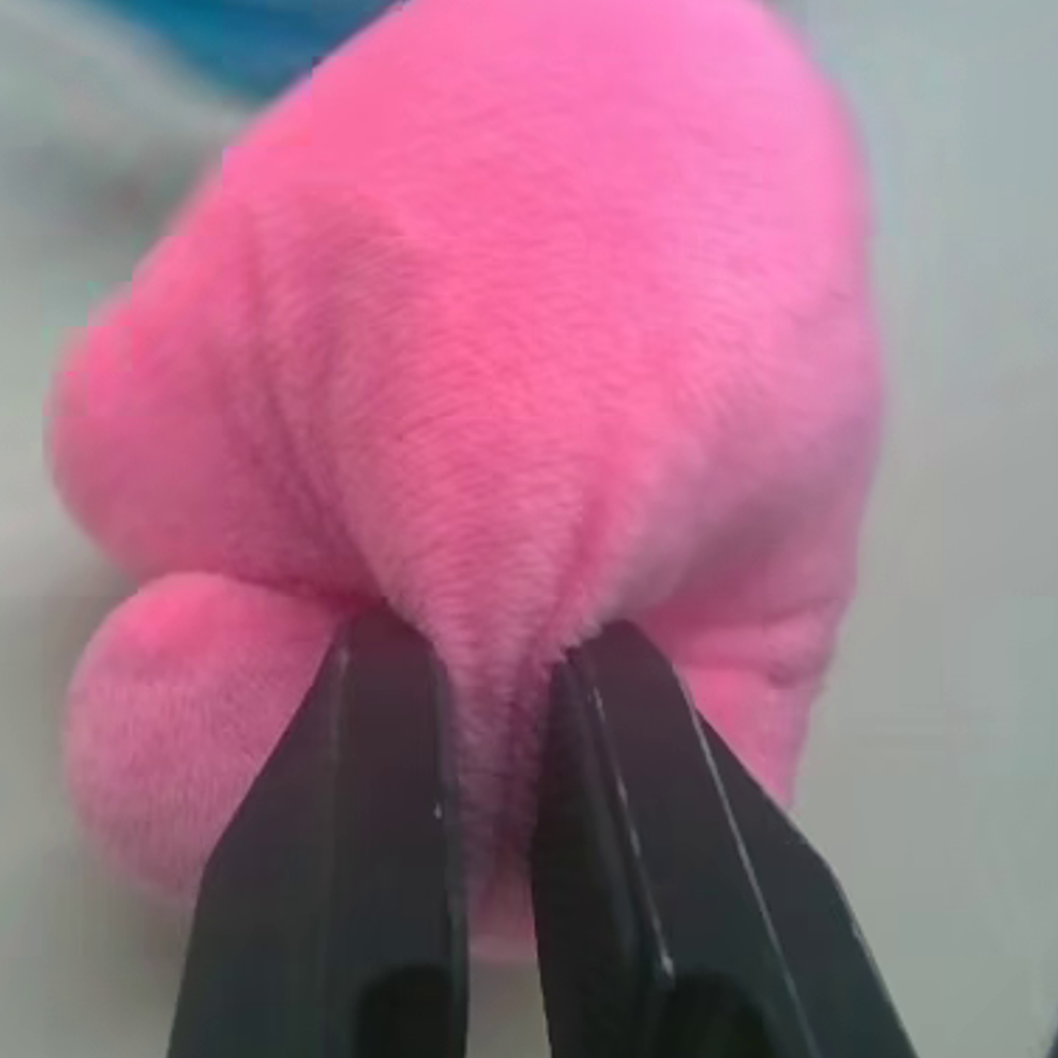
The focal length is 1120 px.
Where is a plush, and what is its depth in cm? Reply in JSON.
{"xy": [493, 353], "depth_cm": 8.3}
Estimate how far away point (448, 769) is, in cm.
6.8
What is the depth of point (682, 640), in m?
0.099
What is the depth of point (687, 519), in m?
0.085
